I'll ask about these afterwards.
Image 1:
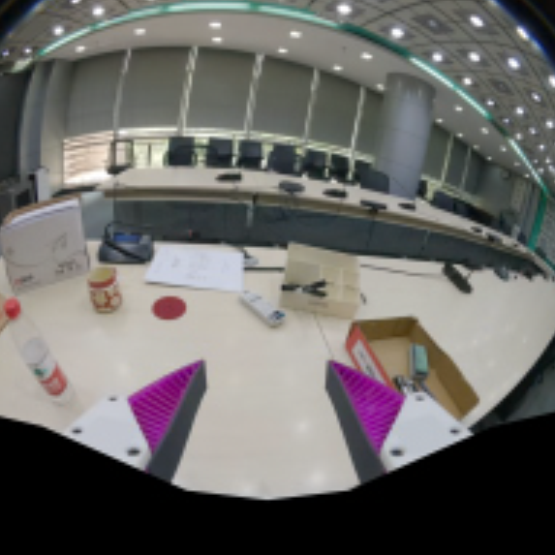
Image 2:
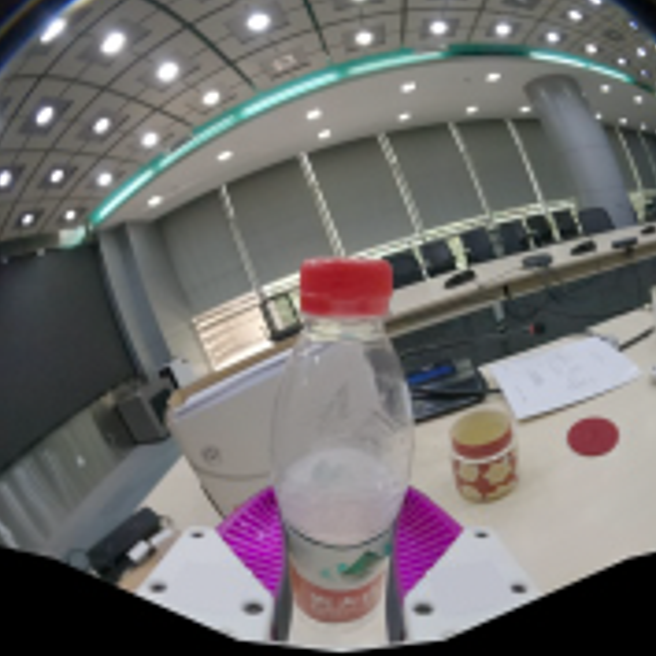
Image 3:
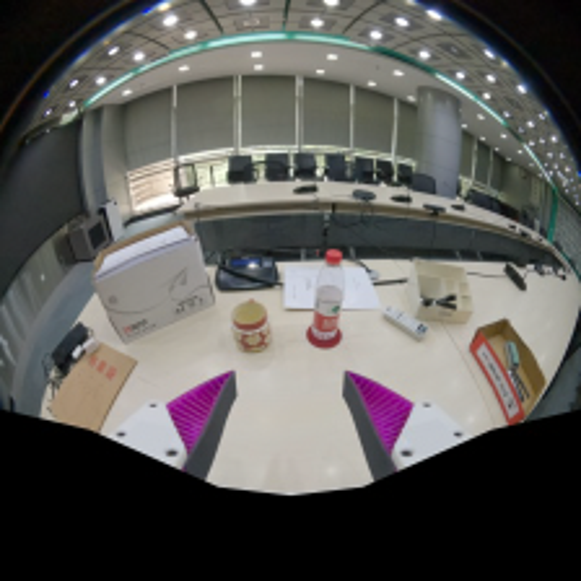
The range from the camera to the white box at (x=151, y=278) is 0.49 m.
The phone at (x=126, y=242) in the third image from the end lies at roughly 0.75 m from the camera.
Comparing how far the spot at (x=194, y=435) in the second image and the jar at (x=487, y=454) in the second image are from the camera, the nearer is the jar at (x=487, y=454) in the second image.
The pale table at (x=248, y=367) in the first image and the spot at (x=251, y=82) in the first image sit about 5.44 m from each other.
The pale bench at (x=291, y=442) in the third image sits 0.35 m from the camera.
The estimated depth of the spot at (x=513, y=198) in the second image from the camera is 4.86 m.
